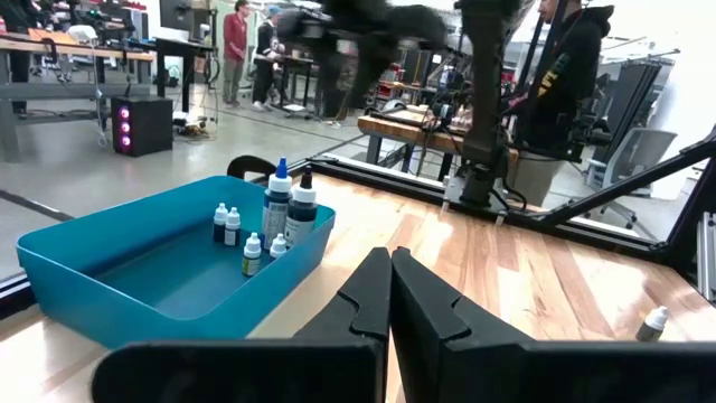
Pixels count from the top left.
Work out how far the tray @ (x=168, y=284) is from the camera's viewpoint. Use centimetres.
36.6 centimeters
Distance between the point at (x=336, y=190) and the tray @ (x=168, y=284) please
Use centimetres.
40.9 centimeters
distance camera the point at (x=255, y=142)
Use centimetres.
379.1 centimeters
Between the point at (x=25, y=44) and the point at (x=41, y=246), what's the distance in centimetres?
311.9 centimeters
